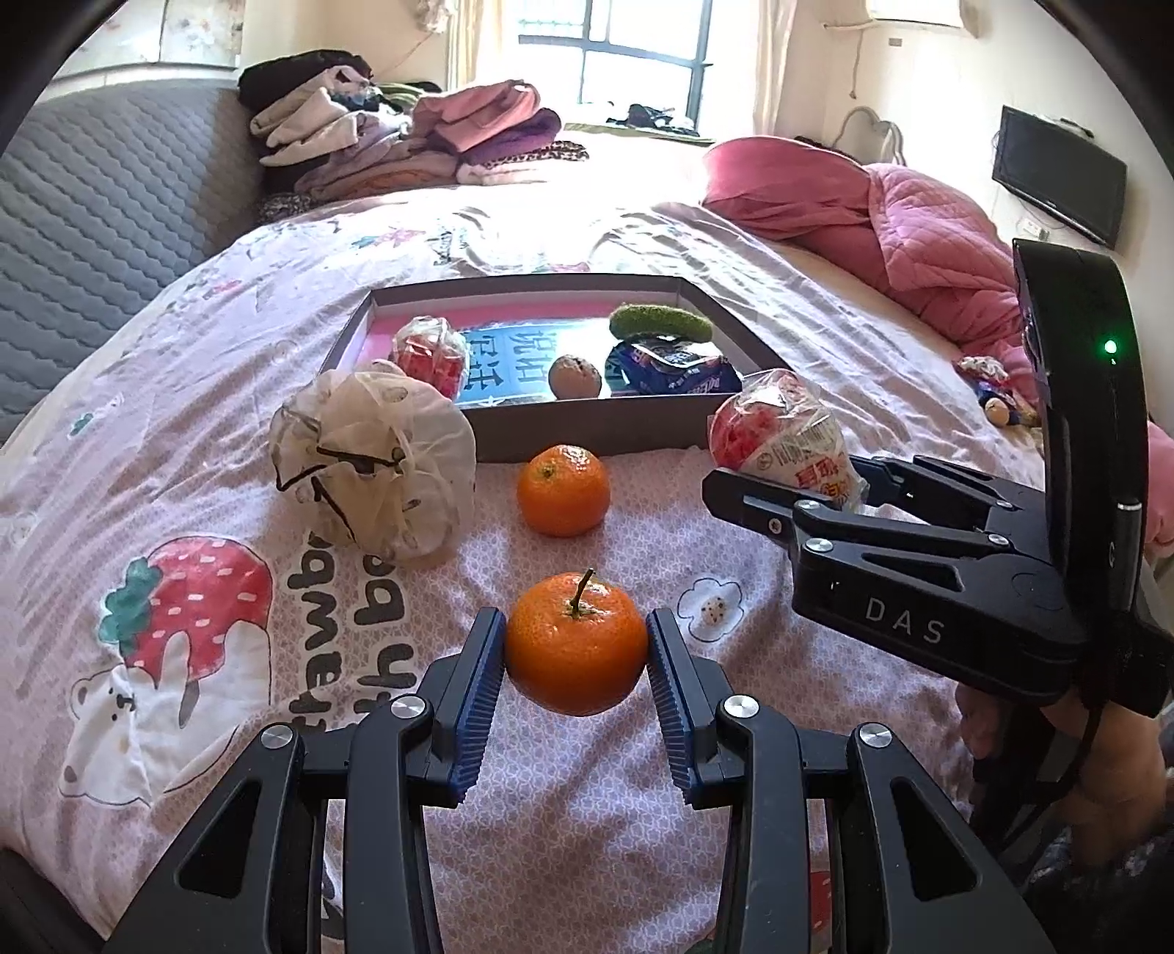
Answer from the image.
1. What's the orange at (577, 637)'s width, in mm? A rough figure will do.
About 36 millimeters.
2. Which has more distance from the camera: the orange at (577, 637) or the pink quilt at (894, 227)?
The pink quilt.
